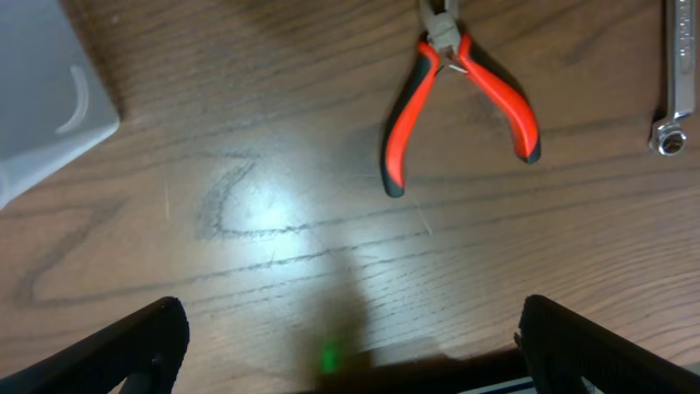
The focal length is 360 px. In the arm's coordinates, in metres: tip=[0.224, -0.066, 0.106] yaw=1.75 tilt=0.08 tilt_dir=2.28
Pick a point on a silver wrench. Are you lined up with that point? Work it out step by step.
Silver wrench: at (667, 142)
Going straight down, the gripper lands at: (333, 176)
Gap right in the picture ≈ 0.191 m
Gap up in the picture ≈ 0.020 m
Picture right, in the arm's axes = (cos(yaw), sin(yaw)) = (cos(1.75), sin(1.75)) = (-0.178, 0.984)
Picture up, in the arm's axes = (-sin(yaw), cos(yaw)) = (-0.984, -0.178)
Move = gap right × picture right + gap up × picture up = 0.191 × (-0.178, 0.984) + 0.020 × (-0.984, -0.178) = (-0.054, 0.184) m
Target = tip + move = (0.224, -0.066) + (-0.054, 0.184) = (0.170, 0.118) m
Distance to move = √((-0.054)² + 0.184²) = 0.192 m
Lined up (within 0.02 m)? 0.192 ≥ 0.02, so no
